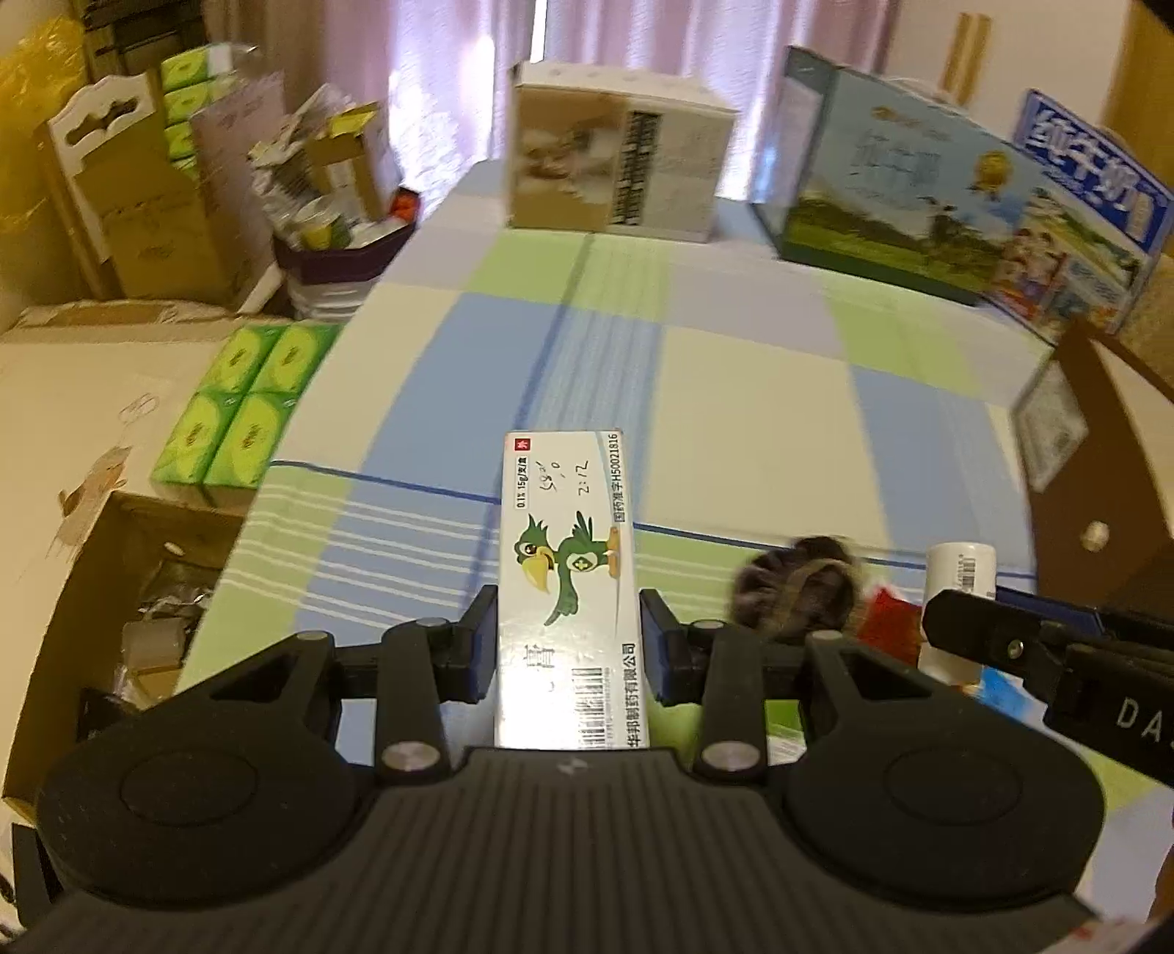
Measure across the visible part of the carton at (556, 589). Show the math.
Real span: about 3.6 cm
Edge pixels: (499, 590), (635, 589)
Span in pixels = sqrt((635 - 499)^2 + (590 - 589)^2) = 136 px
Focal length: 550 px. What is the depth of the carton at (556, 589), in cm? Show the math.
Distance = focal length * real span / span in pixels = 550 * 3.6 / 136 = 14.6 cm
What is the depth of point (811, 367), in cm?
36.8
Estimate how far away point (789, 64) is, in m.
0.392
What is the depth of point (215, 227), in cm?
73.8
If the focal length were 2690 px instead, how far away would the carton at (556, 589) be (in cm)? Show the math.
Distance = focal length * real span / span in pixels = 2690 * 3.6 / 136 = 71.2 cm
